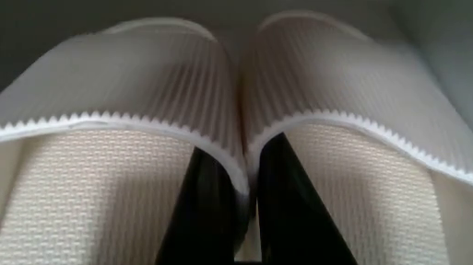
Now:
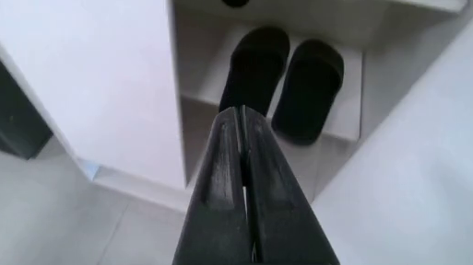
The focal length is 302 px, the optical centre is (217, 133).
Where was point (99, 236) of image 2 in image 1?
out of view
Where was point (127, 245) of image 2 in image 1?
out of view
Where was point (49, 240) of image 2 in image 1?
out of view
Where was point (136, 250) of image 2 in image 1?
out of view
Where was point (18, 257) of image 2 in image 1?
out of view
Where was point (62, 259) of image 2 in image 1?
out of view
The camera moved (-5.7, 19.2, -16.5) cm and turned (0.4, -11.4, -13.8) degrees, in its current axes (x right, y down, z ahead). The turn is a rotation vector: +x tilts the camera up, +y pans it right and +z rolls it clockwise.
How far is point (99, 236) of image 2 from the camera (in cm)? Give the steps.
In image 1: out of view, so can't triangulate
Depth by eye ≈ 71.6 cm
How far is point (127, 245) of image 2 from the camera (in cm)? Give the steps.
In image 1: out of view, so can't triangulate
Depth by eye ≈ 70.4 cm
